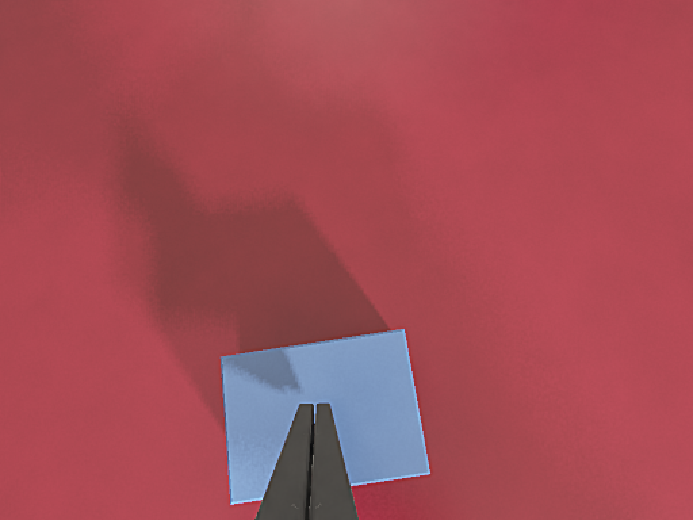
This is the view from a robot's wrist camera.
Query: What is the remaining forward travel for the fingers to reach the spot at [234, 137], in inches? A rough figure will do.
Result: 5 in.
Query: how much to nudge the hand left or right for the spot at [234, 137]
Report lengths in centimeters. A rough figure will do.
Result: Left by 4 cm.
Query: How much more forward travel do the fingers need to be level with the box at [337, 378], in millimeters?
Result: 17 mm.
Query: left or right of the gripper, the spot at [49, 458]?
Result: Left.
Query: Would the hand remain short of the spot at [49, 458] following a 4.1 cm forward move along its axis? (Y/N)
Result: N.
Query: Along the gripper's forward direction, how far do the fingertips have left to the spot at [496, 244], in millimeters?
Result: 81 mm.
